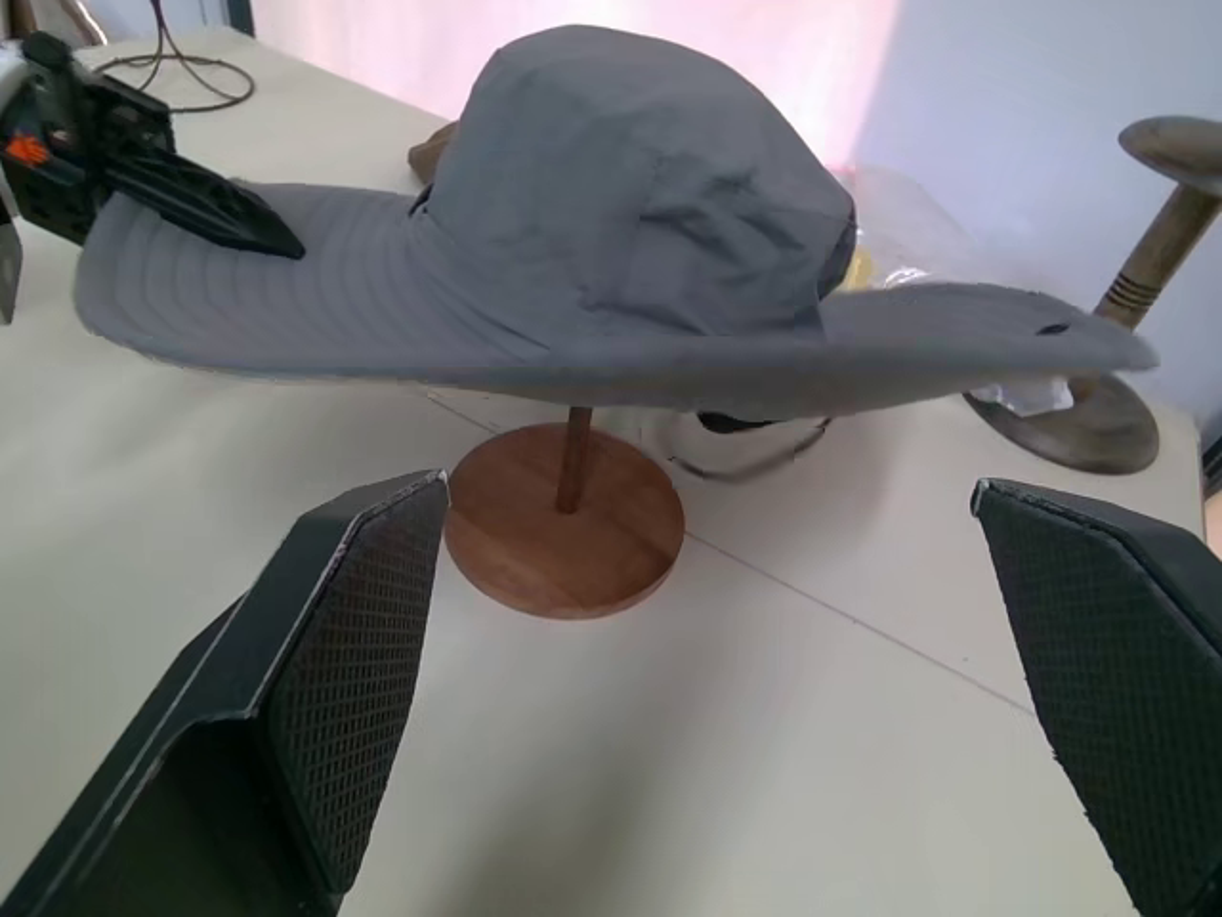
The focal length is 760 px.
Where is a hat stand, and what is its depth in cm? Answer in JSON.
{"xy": [564, 543], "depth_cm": 39.2}
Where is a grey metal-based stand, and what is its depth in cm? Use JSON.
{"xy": [1125, 287], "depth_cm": 48.4}
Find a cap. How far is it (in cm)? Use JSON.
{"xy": [631, 213], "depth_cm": 24.2}
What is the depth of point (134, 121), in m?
0.317
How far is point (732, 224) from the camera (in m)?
0.237
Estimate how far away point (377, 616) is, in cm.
7.7
